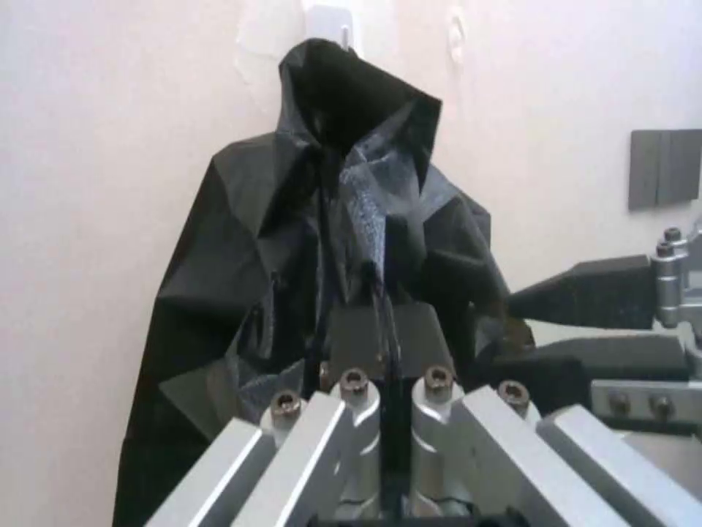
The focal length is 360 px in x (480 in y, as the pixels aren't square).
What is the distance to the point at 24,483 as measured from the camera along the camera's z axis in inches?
10.25

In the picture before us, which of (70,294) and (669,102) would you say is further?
(669,102)

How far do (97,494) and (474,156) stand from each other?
0.417 m

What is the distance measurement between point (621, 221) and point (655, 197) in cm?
7.1

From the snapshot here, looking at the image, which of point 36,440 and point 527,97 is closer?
point 36,440

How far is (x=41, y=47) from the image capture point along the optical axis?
232mm

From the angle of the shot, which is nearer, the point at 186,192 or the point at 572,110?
the point at 186,192

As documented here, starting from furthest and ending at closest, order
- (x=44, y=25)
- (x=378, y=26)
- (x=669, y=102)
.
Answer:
(x=669, y=102), (x=378, y=26), (x=44, y=25)

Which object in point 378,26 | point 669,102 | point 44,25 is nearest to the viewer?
point 44,25

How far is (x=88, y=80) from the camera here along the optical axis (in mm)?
244

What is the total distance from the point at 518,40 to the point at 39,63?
42.9 centimetres

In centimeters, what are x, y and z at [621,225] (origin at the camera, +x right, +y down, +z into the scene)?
(38.9, -4.5, 50.7)

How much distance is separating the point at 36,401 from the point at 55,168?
5.02 inches

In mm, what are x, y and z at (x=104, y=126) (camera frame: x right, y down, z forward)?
(-173, -75, 250)

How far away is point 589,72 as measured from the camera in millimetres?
440

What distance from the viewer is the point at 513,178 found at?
1.357 feet

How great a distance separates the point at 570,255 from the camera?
1.544 ft

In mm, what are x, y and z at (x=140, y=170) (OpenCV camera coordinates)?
(-155, -54, 263)

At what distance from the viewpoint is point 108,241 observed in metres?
0.260

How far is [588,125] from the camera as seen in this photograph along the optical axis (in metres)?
0.452

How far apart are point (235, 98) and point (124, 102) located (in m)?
0.078

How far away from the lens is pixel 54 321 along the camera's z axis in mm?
254

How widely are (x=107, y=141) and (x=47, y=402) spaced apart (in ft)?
0.491
